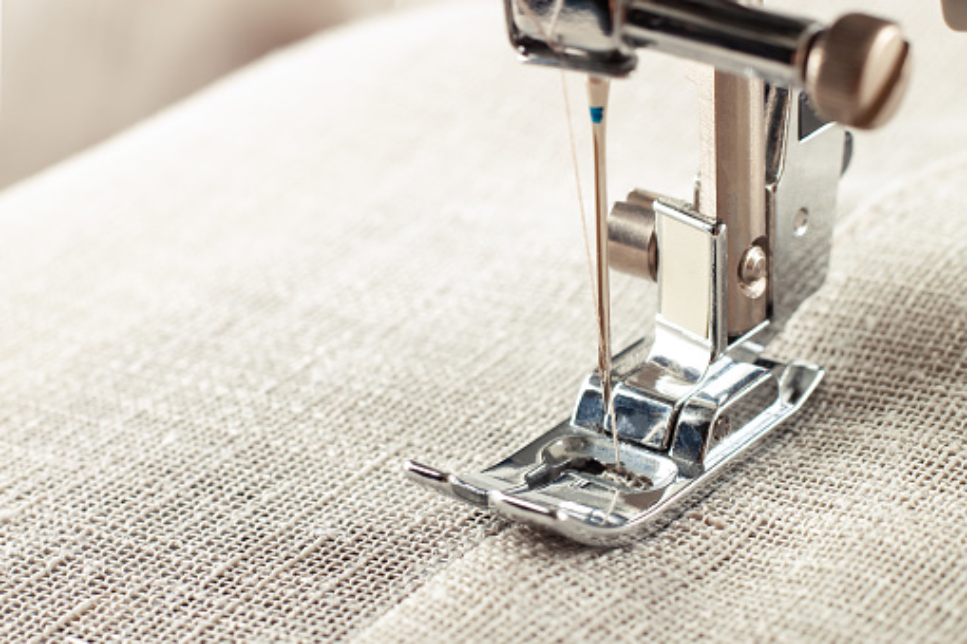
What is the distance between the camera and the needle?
roughly 170 millimetres
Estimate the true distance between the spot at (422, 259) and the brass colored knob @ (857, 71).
roughly 87 millimetres
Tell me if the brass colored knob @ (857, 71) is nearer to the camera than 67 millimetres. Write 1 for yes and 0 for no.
0
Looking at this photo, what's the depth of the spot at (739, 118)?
roughly 170 millimetres
